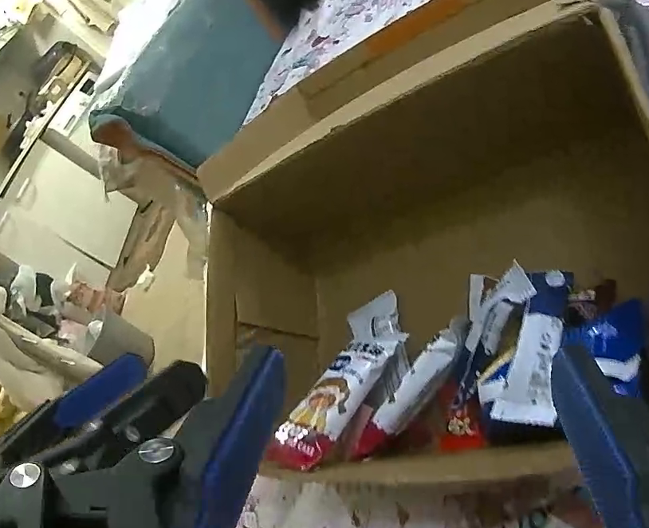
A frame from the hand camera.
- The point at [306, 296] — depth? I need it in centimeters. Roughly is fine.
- It's about 39 centimeters away.
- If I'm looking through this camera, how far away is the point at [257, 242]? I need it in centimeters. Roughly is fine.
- The point at [257, 242] sits about 37 centimeters away.
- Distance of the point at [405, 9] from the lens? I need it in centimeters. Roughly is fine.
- The depth is 62 centimeters.
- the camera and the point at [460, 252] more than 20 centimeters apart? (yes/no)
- Yes.
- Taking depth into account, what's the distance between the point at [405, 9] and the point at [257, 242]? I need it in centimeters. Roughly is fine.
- I'd say 46 centimeters.
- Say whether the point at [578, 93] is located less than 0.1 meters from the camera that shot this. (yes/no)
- No.
